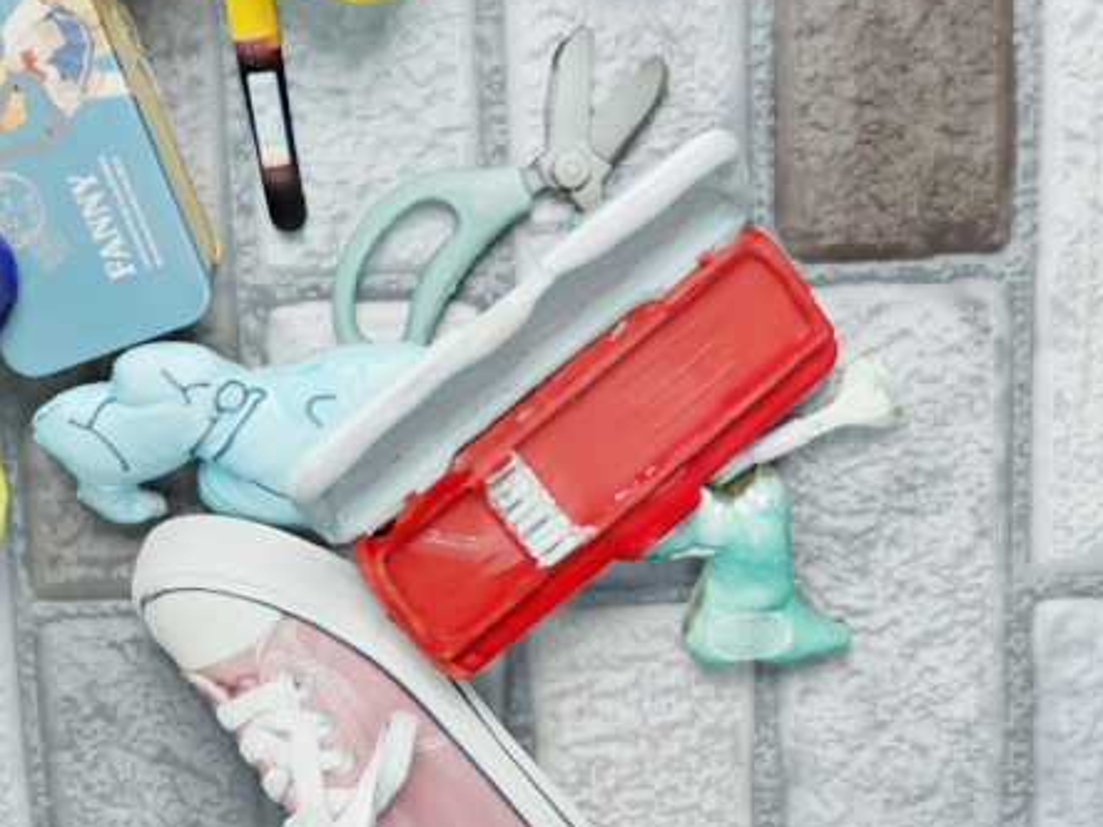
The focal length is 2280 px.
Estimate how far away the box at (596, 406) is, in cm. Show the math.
Edge pixels: (371, 588), (782, 248)
Physical size: about 19.5 cm
Size in the image = sqrt((782 - 371)^2 + (588 - 248)^2) = 533 px
Depth = focal length * physical size / size in the image = 2280 * 19.5 / 533 = 83.4 cm
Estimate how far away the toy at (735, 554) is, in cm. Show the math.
Edge pixels: (705, 486), (782, 663)
Physical size: about 7.5 cm
Size in the image = sqrt((782 - 705)^2 + (663 - 486)^2) = 193 px
Depth = focal length * physical size / size in the image = 2280 * 7.5 / 193 = 88.6 cm
